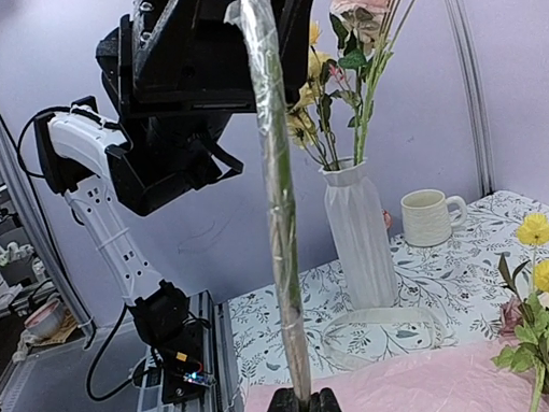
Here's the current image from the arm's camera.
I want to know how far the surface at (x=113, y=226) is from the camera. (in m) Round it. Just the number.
0.49
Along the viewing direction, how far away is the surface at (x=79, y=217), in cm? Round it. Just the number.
50
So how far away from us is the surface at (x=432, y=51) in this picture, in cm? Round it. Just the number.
72
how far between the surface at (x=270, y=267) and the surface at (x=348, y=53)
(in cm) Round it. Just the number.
49
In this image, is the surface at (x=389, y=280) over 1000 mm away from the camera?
no
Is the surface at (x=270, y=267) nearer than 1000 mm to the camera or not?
yes
